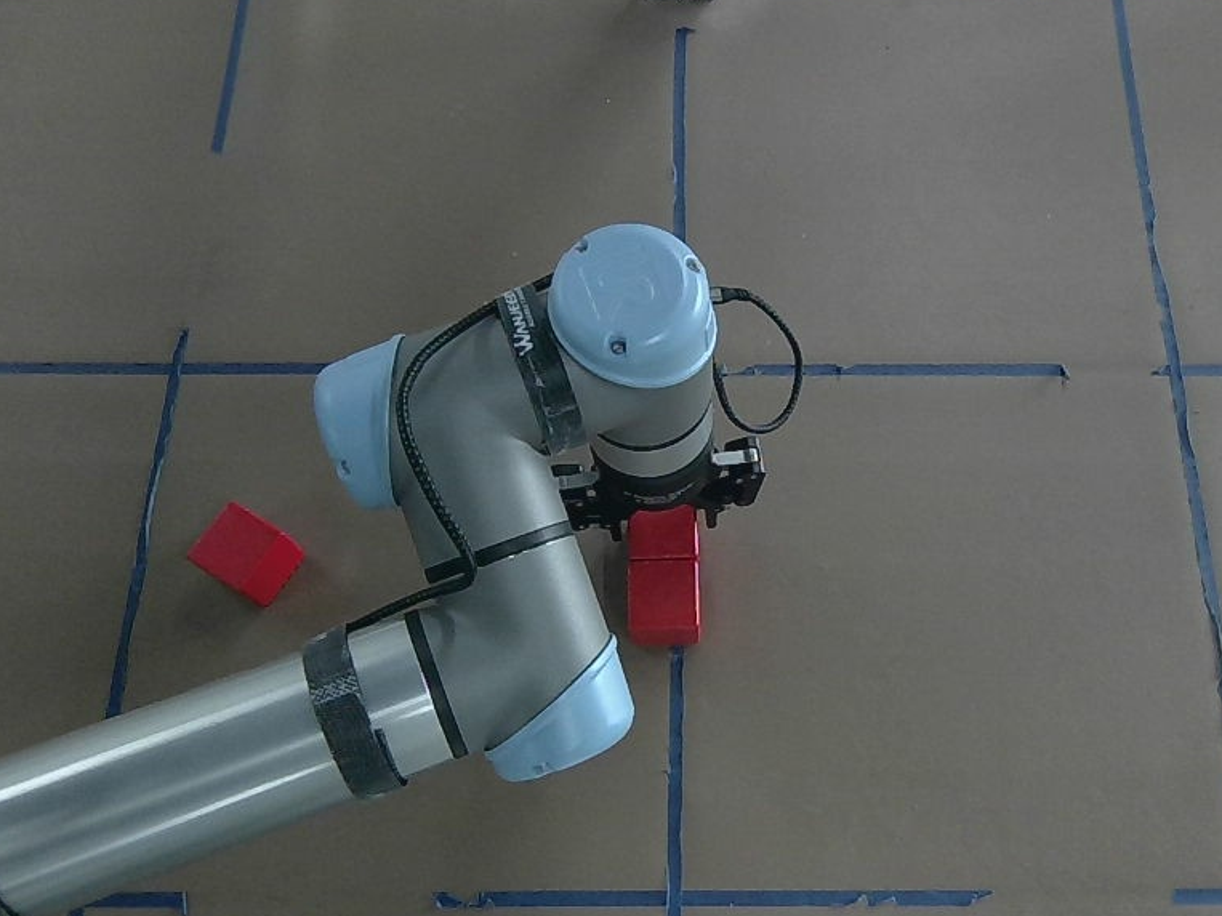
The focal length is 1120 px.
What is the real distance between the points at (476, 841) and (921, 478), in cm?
42.2
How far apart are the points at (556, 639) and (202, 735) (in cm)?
15.9
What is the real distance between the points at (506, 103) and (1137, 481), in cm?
62.1
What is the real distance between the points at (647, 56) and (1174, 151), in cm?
47.2
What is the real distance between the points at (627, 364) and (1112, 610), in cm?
48.2
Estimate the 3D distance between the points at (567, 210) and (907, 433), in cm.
34.2
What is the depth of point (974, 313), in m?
0.92
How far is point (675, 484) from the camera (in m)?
0.66
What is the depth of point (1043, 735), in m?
0.80
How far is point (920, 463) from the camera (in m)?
0.87
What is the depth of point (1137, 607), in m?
0.83
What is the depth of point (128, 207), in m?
0.94
